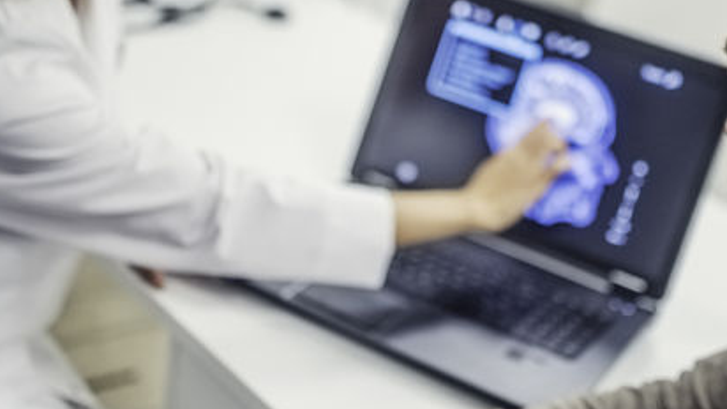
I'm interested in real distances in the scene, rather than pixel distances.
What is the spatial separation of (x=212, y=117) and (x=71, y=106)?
48 cm

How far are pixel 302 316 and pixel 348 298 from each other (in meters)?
0.05

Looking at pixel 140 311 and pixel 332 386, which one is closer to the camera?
pixel 332 386

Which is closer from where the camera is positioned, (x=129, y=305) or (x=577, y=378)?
(x=577, y=378)

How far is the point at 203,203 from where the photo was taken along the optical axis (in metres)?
1.14

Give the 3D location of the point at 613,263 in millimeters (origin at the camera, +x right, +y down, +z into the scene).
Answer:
(290, 69, 1240)

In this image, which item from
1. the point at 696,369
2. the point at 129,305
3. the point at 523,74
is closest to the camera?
the point at 696,369

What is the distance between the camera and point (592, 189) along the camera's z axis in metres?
1.25

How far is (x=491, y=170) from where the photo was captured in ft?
4.13

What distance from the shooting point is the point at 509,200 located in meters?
1.24

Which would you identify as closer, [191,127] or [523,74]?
[523,74]

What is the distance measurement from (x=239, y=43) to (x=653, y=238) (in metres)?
0.88

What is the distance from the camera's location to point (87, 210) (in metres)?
1.12

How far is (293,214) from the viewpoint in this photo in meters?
1.16

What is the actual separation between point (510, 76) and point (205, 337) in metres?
0.48

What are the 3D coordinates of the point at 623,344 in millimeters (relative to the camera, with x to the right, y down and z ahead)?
(282, 153, 1159)

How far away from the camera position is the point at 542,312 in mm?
1194

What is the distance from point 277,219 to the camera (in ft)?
3.81

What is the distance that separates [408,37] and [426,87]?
0.07 metres

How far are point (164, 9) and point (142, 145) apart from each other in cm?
82

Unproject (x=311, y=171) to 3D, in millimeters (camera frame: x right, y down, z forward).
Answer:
(-68, -44, 1454)

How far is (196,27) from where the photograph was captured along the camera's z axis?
73.9 inches

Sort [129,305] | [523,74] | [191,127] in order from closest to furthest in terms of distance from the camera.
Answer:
[523,74]
[191,127]
[129,305]
